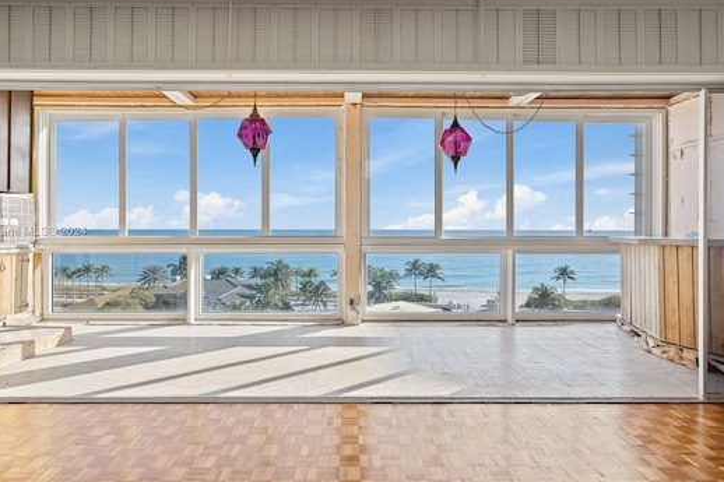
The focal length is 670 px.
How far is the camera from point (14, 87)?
4695 mm

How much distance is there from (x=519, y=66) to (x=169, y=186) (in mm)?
5462

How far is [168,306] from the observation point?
8440 millimetres

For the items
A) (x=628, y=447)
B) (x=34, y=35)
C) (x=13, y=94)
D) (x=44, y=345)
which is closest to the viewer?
(x=628, y=447)

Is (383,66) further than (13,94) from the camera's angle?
No

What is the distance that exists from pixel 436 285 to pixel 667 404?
4087 millimetres

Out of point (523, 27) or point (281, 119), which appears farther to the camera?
point (281, 119)

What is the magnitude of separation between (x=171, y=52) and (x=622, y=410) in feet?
12.6

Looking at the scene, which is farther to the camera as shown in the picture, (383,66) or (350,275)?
(350,275)

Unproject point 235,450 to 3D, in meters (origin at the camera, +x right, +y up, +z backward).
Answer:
(-0.67, -1.12, -3.58)

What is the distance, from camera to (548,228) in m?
8.70

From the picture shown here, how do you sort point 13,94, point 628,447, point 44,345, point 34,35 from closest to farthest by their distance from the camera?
point 628,447
point 34,35
point 44,345
point 13,94

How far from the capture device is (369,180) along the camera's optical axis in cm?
845

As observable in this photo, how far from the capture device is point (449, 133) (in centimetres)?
639

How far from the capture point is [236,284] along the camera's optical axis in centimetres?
851

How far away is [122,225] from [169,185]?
0.78 metres

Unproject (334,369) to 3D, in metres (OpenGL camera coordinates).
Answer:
(-0.23, -1.06, -5.56)

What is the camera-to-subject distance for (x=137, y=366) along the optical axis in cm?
567

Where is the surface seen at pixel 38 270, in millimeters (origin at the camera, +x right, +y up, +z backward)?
(-4018, -364, -8284)

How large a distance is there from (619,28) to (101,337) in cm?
581

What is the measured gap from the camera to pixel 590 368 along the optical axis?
5.66m

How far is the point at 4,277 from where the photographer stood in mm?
7465

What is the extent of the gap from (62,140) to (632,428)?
753 centimetres
